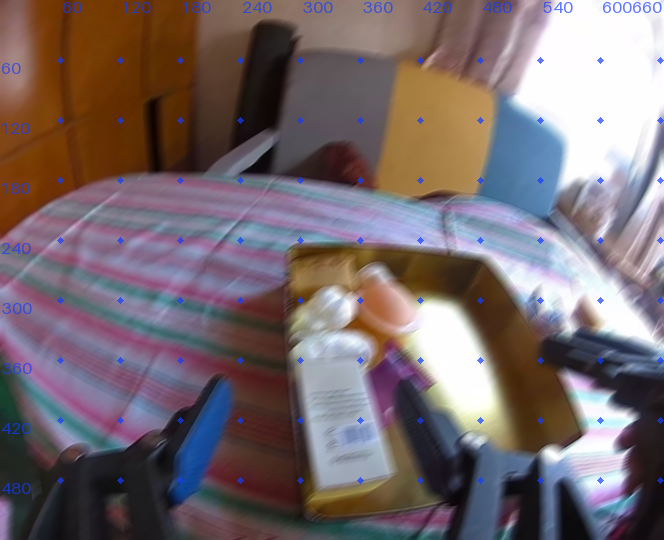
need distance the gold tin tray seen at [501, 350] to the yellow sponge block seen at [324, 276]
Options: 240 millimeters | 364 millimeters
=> 240 millimeters
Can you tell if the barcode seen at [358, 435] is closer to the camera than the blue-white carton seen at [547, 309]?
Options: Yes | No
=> Yes
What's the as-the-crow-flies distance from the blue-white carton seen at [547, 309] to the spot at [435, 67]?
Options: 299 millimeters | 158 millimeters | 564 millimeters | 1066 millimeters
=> 1066 millimeters
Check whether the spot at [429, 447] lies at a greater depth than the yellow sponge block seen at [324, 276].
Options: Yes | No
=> No
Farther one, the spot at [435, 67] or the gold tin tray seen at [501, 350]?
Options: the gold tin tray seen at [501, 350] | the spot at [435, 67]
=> the spot at [435, 67]
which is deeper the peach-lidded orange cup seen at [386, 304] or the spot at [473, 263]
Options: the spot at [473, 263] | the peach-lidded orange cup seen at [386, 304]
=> the spot at [473, 263]
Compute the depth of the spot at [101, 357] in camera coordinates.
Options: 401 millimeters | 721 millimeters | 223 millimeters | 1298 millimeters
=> 223 millimeters
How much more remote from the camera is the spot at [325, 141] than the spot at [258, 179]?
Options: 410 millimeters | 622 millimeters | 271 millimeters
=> 410 millimeters
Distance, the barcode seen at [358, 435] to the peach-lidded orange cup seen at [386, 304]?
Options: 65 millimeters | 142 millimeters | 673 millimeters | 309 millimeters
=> 142 millimeters
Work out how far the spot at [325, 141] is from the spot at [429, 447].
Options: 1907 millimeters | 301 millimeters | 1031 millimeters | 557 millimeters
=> 1031 millimeters
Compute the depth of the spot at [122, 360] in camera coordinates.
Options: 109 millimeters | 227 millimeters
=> 227 millimeters
